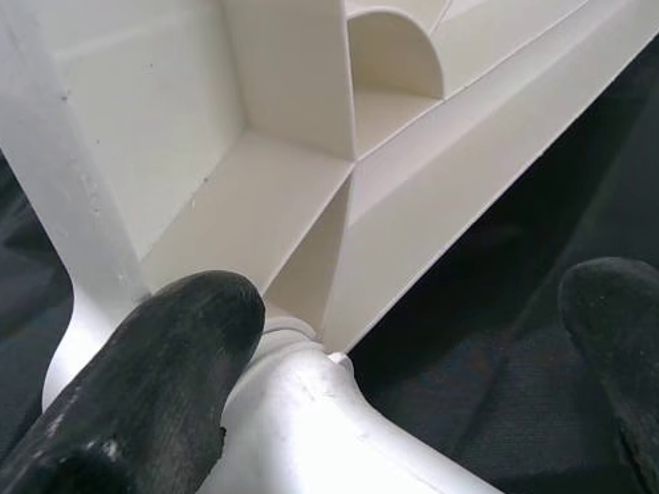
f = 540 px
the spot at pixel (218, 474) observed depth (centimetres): 9.7
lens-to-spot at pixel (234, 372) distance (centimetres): 9.0
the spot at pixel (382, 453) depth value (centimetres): 9.2
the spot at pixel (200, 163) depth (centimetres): 12.0
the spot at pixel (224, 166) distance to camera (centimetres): 12.6
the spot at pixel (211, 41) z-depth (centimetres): 11.4
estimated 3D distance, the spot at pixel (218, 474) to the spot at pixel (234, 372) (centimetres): 2.1
